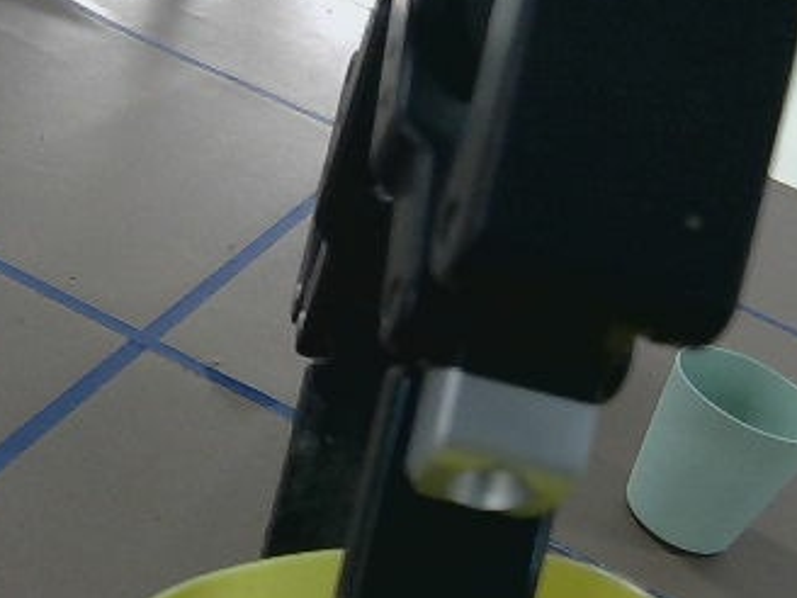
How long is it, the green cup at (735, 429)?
~104 mm
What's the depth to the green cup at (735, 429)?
~525 mm
